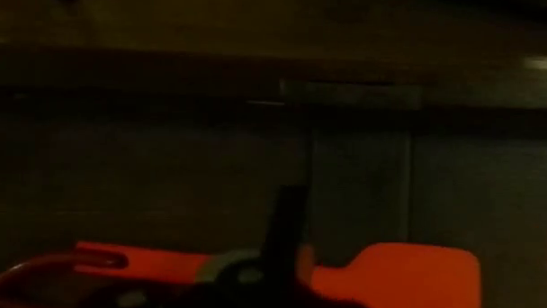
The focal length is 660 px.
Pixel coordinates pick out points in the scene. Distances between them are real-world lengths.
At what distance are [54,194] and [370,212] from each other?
0.201 m

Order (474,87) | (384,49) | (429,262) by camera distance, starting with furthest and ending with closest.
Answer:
(384,49) → (429,262) → (474,87)

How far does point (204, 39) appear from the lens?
109.9 centimetres

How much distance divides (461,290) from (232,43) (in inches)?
29.59

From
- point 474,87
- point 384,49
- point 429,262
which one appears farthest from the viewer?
point 384,49

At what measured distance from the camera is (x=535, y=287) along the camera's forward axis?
16.92 inches

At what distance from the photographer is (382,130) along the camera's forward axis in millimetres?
423

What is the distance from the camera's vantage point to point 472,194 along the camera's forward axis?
428mm

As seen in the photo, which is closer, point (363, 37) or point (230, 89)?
point (230, 89)

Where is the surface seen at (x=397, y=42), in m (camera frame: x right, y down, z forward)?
(0.204, -0.184, 1.068)

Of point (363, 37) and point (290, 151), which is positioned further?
point (363, 37)

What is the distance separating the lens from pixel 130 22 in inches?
43.63

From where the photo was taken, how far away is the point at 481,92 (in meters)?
0.350

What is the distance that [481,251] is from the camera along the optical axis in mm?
430

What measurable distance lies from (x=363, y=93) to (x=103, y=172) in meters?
0.184

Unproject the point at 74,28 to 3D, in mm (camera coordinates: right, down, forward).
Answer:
(-317, -205, 1118)

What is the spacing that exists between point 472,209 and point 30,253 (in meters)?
0.286

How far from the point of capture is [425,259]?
0.421m

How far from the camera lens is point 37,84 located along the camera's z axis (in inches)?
14.07

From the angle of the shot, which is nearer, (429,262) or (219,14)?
(429,262)

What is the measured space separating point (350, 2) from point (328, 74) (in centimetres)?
74.7

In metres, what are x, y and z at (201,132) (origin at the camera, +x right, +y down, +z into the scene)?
(-0.044, -0.014, 0.433)

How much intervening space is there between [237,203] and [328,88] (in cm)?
11.8
